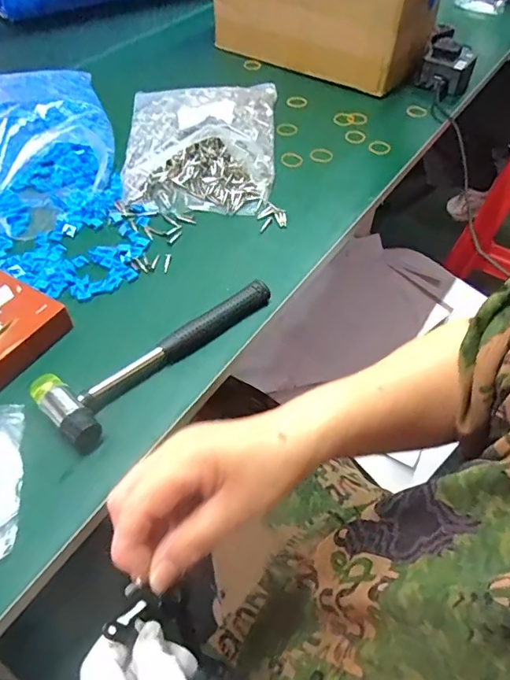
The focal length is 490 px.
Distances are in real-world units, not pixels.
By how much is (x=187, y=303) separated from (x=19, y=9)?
905 millimetres

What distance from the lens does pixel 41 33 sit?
1.051 m

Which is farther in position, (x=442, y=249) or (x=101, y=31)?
(x=442, y=249)

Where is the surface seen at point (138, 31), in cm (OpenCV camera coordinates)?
(-24.6, -65.2, 103.8)

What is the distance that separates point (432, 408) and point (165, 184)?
0.454 meters

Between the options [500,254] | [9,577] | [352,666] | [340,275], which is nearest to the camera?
[352,666]

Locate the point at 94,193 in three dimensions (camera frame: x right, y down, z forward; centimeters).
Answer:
(-20.3, -18.6, 62.1)

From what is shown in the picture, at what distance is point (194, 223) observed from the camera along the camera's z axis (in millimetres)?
601

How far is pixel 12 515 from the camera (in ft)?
1.237

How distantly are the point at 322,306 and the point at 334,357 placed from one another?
0.405ft

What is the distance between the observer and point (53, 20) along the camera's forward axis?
1039mm

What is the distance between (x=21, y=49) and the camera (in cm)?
106.4

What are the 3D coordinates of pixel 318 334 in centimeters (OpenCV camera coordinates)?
(13.3, -1.2, 103.2)

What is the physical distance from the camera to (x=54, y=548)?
0.366 meters

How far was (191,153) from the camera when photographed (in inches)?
26.48

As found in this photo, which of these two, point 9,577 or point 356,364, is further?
point 356,364

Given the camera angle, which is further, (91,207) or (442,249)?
(442,249)

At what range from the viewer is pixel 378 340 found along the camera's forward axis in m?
1.052

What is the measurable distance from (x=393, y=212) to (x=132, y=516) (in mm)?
1621

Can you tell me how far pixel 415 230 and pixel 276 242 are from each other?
1.305 m

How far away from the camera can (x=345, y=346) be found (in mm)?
1032

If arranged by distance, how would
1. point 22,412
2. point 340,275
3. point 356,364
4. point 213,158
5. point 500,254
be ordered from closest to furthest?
point 22,412 < point 213,158 < point 356,364 < point 340,275 < point 500,254

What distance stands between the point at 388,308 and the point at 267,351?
31.4 centimetres
